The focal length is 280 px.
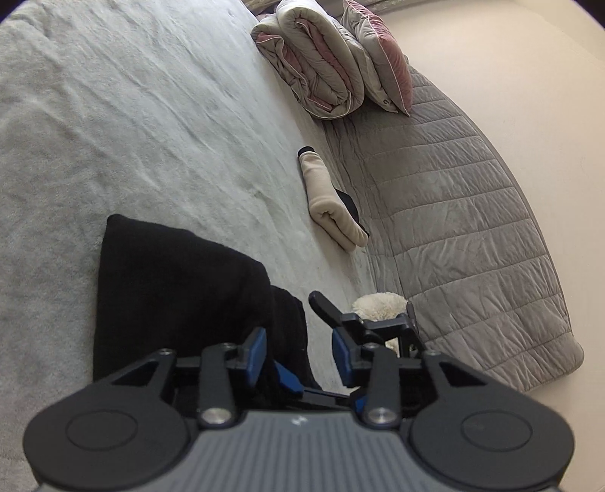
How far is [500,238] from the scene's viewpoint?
0.747 m

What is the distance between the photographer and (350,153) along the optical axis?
1024 mm

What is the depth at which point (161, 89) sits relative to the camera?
233 mm

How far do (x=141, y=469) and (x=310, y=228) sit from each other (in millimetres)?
495

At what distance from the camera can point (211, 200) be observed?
0.263 metres

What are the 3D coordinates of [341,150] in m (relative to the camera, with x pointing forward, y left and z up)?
(1.035, -0.171, 0.455)

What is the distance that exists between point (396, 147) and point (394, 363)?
3.550ft

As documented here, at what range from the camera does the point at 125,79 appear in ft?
0.602

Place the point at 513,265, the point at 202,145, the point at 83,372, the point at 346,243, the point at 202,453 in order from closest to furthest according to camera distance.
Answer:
the point at 202,453, the point at 83,372, the point at 202,145, the point at 346,243, the point at 513,265

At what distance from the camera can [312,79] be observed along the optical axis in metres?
0.884

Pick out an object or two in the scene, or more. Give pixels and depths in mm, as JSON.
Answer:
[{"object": "quilted grey cover", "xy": [453, 211], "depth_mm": 824}, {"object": "rolled cream garment", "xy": [333, 204], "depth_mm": 524}, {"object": "black garment", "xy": [170, 273], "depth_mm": 151}, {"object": "pink pillow", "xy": [382, 64], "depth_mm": 832}, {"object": "folded duvet", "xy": [317, 64], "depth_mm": 826}, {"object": "grey bed", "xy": [132, 113], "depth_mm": 187}]

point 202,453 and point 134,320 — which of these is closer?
point 202,453

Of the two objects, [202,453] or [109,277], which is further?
[109,277]

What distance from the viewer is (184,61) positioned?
29.2 centimetres

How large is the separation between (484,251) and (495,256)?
0.045 m

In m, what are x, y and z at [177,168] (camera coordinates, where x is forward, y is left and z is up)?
(0.229, 0.109, 0.089)

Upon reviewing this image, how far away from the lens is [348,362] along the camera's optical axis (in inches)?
3.97

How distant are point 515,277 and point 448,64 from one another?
131.7 cm
